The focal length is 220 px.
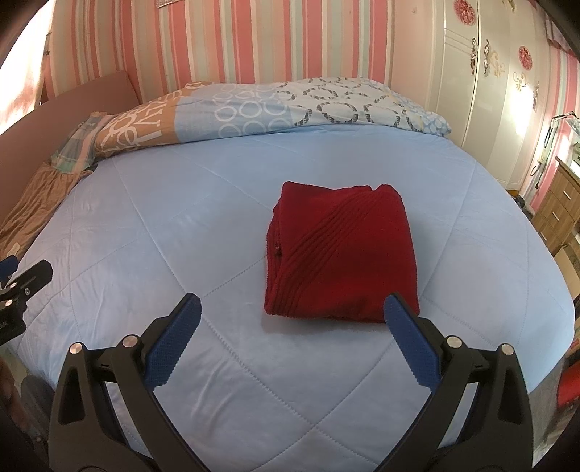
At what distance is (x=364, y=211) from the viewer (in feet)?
1.114

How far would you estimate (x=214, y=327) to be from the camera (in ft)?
0.950

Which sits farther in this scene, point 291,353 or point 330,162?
point 330,162

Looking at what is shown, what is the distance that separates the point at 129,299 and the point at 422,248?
55.4 cm

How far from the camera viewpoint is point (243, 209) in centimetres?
48.5

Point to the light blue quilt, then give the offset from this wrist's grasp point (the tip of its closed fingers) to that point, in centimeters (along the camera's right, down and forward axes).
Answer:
(145,255), offset (-29.8, 1.0, 26.0)

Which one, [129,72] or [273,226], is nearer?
[273,226]

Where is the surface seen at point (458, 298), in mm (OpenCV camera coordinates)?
(287, 114, 293)

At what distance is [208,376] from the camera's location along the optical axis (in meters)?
0.235

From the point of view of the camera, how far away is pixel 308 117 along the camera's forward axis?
80.1cm

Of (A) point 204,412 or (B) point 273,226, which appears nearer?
(A) point 204,412

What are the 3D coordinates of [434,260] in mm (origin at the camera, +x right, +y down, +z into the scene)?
(271, 53, 358)

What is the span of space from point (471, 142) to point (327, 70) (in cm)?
121.4

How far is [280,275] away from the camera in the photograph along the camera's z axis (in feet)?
0.914

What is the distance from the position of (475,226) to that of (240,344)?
0.568 metres

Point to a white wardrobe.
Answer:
[490,91]

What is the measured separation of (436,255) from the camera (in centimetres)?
36.6

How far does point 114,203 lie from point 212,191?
0.358 m

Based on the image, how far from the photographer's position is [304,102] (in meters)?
0.827

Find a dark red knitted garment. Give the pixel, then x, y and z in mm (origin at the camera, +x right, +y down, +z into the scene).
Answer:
(341,255), at (68, 30, 293)
